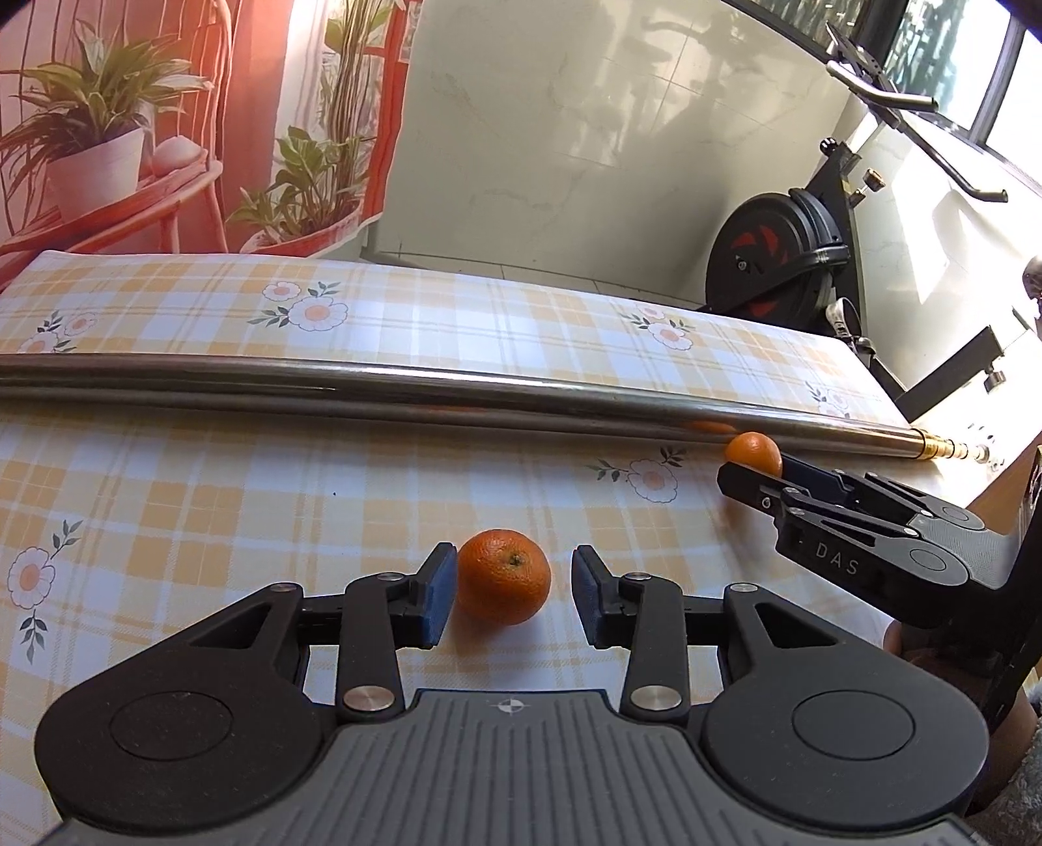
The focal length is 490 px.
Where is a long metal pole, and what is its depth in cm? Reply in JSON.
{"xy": [287, 386], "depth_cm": 21.4}
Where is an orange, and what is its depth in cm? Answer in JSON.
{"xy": [501, 568], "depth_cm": 17.1}
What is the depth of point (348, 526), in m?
0.198
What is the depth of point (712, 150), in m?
1.149
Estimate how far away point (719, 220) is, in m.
1.322
